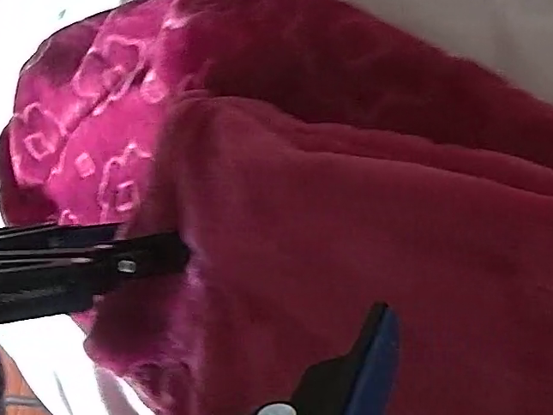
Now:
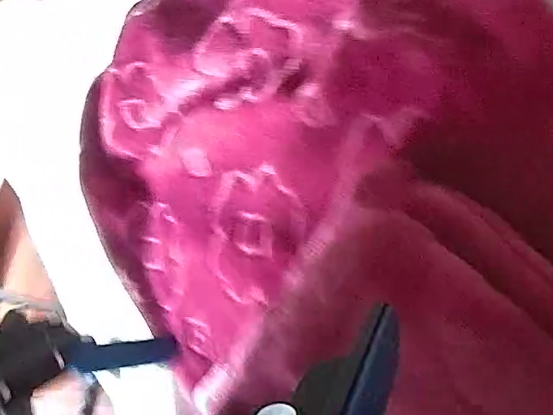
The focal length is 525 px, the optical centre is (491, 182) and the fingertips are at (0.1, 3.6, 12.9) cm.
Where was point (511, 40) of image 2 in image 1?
out of view
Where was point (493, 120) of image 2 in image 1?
[258, 46]
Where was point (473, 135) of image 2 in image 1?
[246, 60]
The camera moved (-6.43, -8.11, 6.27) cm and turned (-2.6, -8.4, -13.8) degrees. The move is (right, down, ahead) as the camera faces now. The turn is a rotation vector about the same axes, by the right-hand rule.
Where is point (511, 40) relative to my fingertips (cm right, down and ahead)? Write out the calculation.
Same point in image 1: out of view, so can't triangulate
Depth by eye ≈ 20.5 cm
Right of the camera ≈ 0.8 cm
Down from the camera ≈ -5.7 cm
From the fingertips = (right, down, depth) - fingertips = (0.8, -5.7, 20.5) - (0.1, 3.6, 12.9) = (0.7, -9.3, 7.6) cm
Between the fingers? no
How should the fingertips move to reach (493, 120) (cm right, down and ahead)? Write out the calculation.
Same point in image 1: (258, 46)
Lens distortion: too large to triangulate
Depth by eye ≈ 19.9 cm
Right of the camera = (x - centre x) · depth / focal length = (493 - 491) · 19.9 / 525 = 0.1 cm
Down from the camera = (y - centre y) · depth / focal length = (120 - 182) · 19.9 / 525 = -2.4 cm
From the fingertips = (right, down, depth) - fingertips = (0.1, -2.4, 19.9) - (0.1, 3.6, 12.9) = (0.0, -6.0, 7.0) cm
Between the fingers? no
